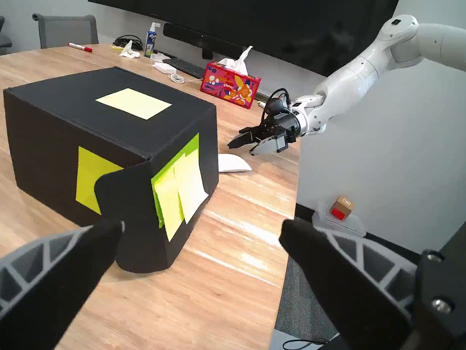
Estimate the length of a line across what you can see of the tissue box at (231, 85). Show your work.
Real span ≈ 22.4 cm
Edges: (204, 76), (255, 94)
Span in pixels = √((255 - 204)² + (94 - 76)²) = 54 px
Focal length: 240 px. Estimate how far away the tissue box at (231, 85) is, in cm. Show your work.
Distance from the camera = focal length · real span / span in pixels = 240 · 22.4 / 54 = 99.6 cm
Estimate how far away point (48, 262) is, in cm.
6.9
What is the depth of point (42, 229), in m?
0.288
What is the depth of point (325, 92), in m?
0.597
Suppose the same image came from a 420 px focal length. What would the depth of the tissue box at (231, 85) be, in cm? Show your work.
Distance from the camera = focal length · real span / span in pixels = 420 · 22.4 / 54 = 174.2 cm
